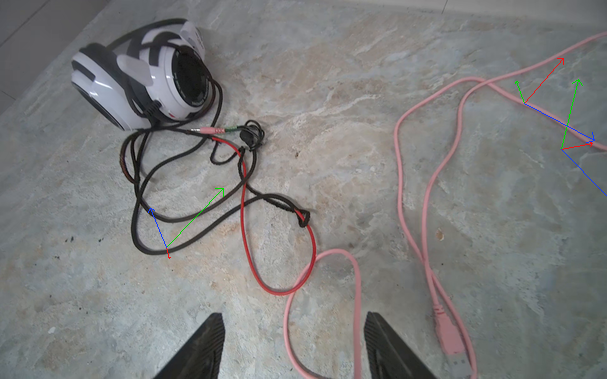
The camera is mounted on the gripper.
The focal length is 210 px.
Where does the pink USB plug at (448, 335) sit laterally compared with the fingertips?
Right: 13.5 centimetres.

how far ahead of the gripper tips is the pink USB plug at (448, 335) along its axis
5.2 centimetres.

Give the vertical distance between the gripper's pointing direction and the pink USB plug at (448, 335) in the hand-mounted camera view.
Down: 8.8 centimetres.

